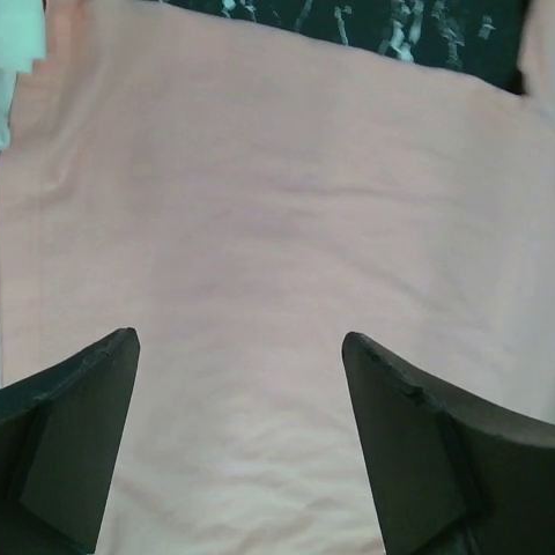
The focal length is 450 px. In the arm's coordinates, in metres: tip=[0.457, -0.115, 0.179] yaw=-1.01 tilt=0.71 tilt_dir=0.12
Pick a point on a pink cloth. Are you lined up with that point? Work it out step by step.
Pink cloth: at (245, 193)
Spot straight below the gripper: (154, 252)
Offset right in the picture ~ 0.064 m
Offset up in the picture ~ 0.039 m
Picture right, in the arm's axes = (cos(yaw), sin(yaw)) = (cos(-1.01), sin(-1.01)) = (0.532, -0.847)
Picture up, in the arm's axes = (-sin(yaw), cos(yaw)) = (0.847, 0.532)
Move = offset right * picture right + offset up * picture up = 0.064 * (0.532, -0.847) + 0.039 * (0.847, 0.532) = (0.067, -0.033) m
New position = tip + move = (0.457, -0.115) + (0.067, -0.033) = (0.524, -0.148) m
Length of the move = sqrt(0.067**2 + (-0.033)**2) = 0.075 m
Lined up (within 0.02 m)? 0.075 >= 0.02, so no
